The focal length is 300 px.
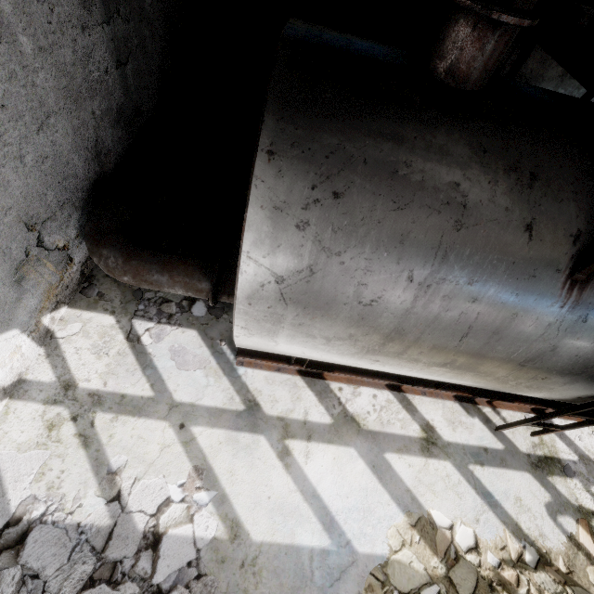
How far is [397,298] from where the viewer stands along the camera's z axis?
8.04 feet

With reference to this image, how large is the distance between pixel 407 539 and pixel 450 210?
404 centimetres

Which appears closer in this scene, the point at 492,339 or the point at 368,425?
the point at 492,339

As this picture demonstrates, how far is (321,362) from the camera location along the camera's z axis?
14.7ft

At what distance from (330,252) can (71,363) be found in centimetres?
413

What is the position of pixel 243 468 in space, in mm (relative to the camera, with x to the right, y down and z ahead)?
(-696, 2234, 3875)

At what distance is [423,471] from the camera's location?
426cm

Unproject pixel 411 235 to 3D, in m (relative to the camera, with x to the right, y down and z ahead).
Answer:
(0.87, -0.47, 2.25)

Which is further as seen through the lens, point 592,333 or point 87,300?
point 87,300

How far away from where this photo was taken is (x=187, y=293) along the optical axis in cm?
409

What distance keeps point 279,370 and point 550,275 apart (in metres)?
3.50

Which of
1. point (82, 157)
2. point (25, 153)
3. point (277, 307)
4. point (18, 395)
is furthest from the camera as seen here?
point (82, 157)

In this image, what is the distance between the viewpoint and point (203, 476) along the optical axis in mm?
3738

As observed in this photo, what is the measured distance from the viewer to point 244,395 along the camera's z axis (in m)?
4.38

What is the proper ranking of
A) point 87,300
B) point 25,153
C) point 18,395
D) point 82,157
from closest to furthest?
1. point 25,153
2. point 18,395
3. point 82,157
4. point 87,300

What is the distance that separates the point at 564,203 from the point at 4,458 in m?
6.19

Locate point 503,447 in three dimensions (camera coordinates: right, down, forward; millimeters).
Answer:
(3246, 2370, 4668)

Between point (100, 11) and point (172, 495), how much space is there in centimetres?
651

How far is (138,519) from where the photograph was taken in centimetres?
340

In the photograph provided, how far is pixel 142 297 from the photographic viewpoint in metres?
4.92

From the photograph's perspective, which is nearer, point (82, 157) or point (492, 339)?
point (492, 339)

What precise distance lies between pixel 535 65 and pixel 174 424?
10923mm

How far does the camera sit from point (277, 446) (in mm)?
4082
